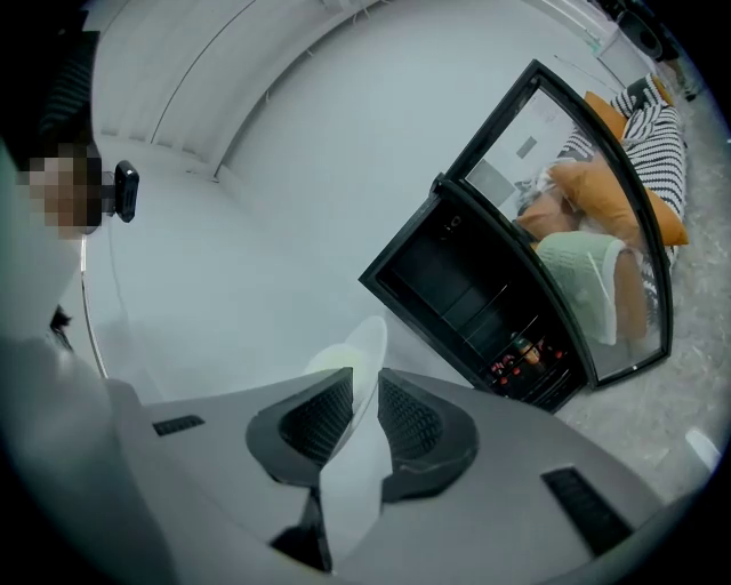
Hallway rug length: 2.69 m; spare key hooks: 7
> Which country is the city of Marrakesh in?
Morocco
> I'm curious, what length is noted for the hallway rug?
The hallway rug's length is noted as 2.69 m.
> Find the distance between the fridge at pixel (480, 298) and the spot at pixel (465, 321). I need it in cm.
12.7 cm
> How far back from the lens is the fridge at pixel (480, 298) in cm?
70.2 cm
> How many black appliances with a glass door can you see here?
There is one black appliance with a glass door.
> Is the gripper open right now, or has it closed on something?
The gripper is closed on a pale, whitish object.
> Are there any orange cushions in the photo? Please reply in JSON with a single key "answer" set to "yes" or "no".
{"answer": "yes"}
